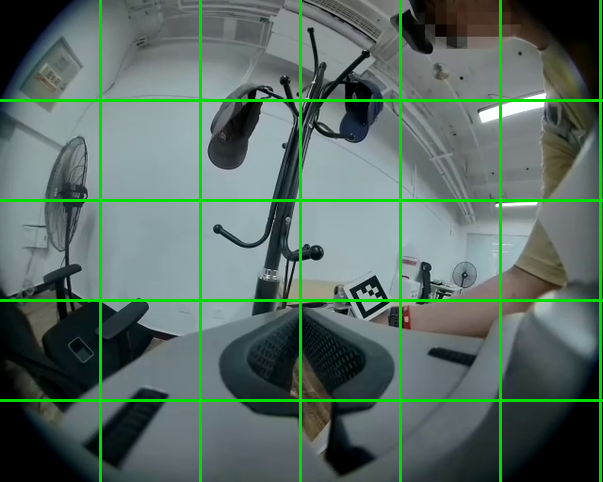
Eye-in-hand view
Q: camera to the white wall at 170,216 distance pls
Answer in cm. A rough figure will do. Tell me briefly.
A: Somewhere near 82 centimetres.
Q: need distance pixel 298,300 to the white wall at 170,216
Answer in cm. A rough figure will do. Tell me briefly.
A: Approximately 108 centimetres.
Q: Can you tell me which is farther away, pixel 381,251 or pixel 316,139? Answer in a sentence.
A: It's pixel 381,251.
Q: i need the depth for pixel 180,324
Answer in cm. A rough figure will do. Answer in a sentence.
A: I'd estimate 85 centimetres.
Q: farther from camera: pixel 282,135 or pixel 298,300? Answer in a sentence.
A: Pixel 282,135 is further away.
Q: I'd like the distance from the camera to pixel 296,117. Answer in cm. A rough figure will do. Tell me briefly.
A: 30 centimetres.
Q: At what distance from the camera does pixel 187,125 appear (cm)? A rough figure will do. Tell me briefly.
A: Close to 80 centimetres.
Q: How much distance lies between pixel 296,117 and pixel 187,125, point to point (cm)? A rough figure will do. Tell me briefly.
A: ~123 centimetres
